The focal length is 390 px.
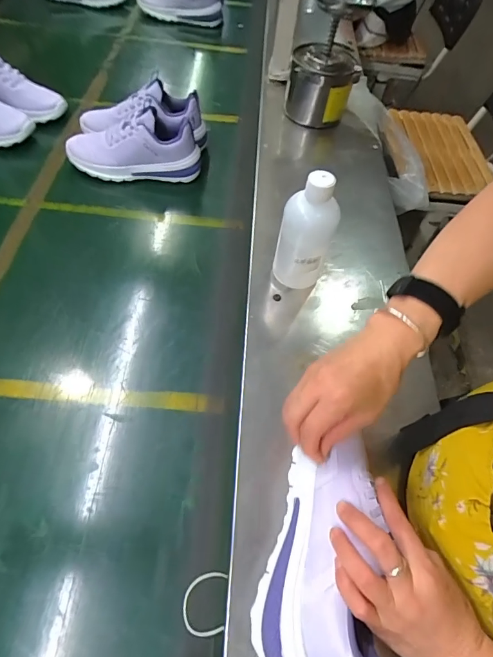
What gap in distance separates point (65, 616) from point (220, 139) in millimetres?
870

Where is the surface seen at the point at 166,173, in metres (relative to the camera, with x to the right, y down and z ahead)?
(-0.156, -0.301, 0.756)

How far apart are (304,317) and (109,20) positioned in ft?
4.18

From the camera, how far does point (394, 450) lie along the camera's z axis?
495mm

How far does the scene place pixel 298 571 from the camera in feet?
1.08

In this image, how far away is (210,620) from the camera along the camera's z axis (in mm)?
393

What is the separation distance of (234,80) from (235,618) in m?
1.18

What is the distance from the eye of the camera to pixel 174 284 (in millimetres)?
616

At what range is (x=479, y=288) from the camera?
1.150 feet

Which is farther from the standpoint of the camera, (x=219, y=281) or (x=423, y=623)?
(x=219, y=281)

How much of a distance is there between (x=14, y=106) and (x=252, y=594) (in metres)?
0.96

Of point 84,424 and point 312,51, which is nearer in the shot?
point 84,424

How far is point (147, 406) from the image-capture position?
1.677 feet

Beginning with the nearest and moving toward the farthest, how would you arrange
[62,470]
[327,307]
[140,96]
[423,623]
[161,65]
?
[423,623] < [62,470] < [327,307] < [140,96] < [161,65]

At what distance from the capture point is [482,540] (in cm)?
30.5

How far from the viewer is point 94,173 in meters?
0.73

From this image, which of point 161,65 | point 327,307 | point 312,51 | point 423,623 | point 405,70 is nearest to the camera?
point 423,623

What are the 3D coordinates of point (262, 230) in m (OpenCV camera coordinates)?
(0.026, -0.164, 0.648)

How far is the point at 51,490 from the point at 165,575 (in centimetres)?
16.4

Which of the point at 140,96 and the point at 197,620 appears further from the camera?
the point at 140,96

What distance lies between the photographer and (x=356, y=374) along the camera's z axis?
0.33 metres

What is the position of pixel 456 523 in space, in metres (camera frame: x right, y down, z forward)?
(0.173, 0.161, 0.321)

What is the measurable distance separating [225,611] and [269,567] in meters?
0.10
